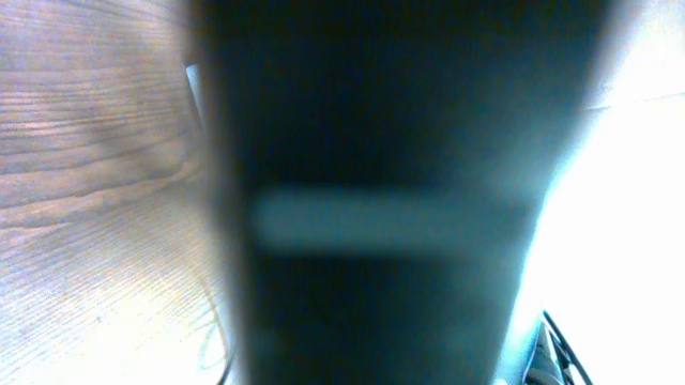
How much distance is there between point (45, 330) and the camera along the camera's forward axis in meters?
0.27

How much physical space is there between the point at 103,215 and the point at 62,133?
8.0 cm

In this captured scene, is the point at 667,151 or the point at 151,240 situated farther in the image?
the point at 667,151

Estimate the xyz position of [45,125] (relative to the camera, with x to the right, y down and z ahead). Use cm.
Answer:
(-25.2, -5.7, 28.9)

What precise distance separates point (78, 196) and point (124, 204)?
44mm

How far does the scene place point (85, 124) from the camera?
32.0 centimetres

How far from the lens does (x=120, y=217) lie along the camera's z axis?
1.121 ft

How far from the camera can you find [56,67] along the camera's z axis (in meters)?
0.30

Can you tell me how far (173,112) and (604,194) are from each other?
783mm

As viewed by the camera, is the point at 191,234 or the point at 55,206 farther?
the point at 191,234

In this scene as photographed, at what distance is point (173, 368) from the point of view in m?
0.38

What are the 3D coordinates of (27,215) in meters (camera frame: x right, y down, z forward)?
(-0.251, 0.018, 0.271)

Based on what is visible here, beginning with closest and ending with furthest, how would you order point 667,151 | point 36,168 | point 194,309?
point 36,168
point 194,309
point 667,151

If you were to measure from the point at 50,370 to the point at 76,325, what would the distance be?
0.04 m

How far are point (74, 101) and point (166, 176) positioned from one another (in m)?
0.12

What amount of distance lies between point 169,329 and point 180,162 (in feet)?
0.63

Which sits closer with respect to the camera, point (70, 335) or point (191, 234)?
point (70, 335)

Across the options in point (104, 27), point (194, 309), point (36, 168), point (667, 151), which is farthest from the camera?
point (667, 151)

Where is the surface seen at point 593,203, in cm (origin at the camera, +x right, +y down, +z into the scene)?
(50.4, 2.2, 69.9)

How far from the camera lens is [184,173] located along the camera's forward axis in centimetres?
42.6

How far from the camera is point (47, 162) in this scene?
28.8 cm

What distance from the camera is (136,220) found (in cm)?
35.7

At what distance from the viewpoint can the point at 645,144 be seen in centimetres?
65.9
